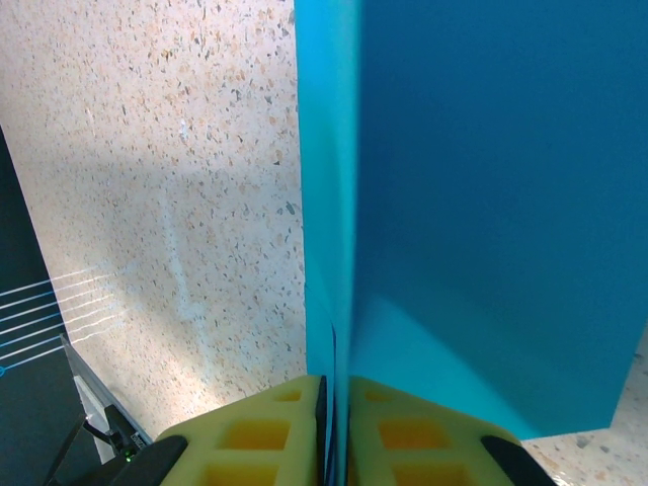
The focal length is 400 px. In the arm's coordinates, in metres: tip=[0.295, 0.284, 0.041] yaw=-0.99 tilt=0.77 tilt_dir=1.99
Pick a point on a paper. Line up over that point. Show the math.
Paper: at (487, 201)
Spot straight below the gripper: (404, 340)
Offset right in the picture ≈ 0.019 m
Offset up in the picture ≈ 0.044 m
Picture right, in the arm's axes = (cos(yaw), sin(yaw)) = (cos(-0.99), sin(-0.99)) = (0.549, -0.836)
Picture up, in the arm's axes = (-sin(yaw), cos(yaw)) = (0.836, 0.549)
Move = offset right · picture right + offset up · picture up = 0.019 · (0.549, -0.836) + 0.044 · (0.836, 0.549) = (0.047, 0.008) m
New position = tip + move = (0.295, 0.284) + (0.047, 0.008) = (0.342, 0.292) m
Distance to move = √(0.047² + 0.008²) = 0.048 m
Lined up already (within 0.02 m)? 0.048 ≥ 0.02, so no
